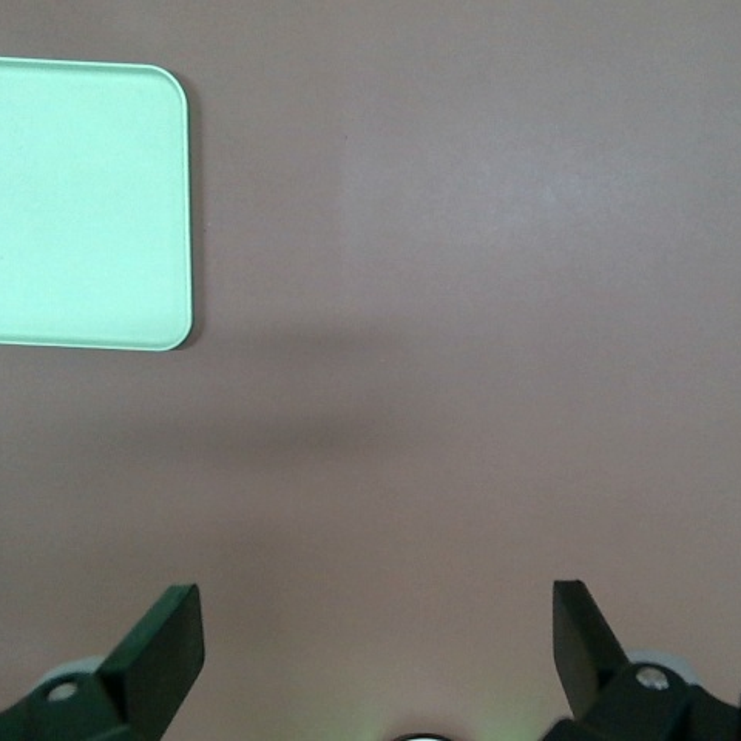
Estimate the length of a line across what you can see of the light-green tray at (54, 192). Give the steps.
Real size ≈ 26.7 cm
Opposite edges: (55, 62), (55, 345)
Size in the image = 345 − 62 = 283 px
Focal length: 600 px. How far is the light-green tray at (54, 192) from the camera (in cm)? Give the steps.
Distance from the camera = focal length × real size ÷ size in the image = 600 × 26.7 ÷ 283 = 56.6 cm
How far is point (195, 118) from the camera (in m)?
0.559
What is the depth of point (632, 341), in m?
0.597
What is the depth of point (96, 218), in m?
0.576
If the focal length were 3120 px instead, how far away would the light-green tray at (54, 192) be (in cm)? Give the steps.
Distance from the camera = focal length × real size ÷ size in the image = 3120 × 26.7 ÷ 283 = 294.4 cm
